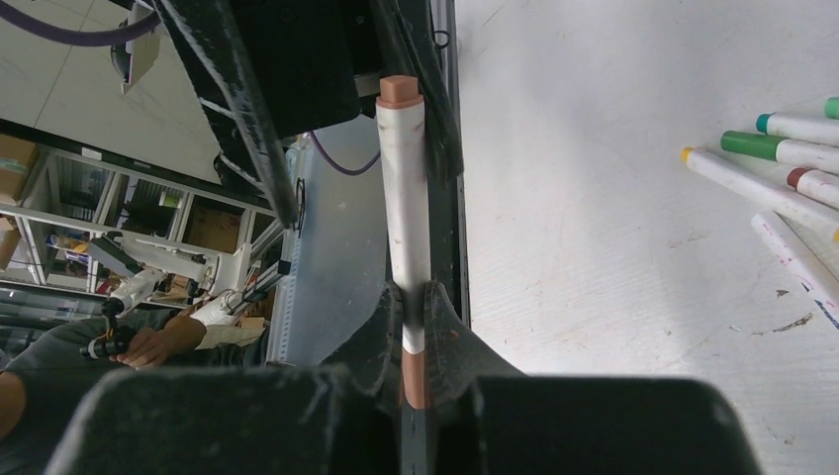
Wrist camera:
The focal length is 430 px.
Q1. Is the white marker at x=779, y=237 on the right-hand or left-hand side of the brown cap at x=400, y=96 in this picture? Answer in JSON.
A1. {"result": "right"}

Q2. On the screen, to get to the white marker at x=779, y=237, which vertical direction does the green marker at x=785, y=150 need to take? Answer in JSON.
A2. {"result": "down"}

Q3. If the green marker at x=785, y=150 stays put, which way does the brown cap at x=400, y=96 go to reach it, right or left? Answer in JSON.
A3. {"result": "right"}

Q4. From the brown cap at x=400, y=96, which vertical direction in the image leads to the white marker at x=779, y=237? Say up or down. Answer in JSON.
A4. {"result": "down"}

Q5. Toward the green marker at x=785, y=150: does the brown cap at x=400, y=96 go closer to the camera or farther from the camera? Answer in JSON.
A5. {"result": "farther"}

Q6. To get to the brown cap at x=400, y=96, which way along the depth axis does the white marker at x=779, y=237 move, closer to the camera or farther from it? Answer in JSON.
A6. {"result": "closer"}

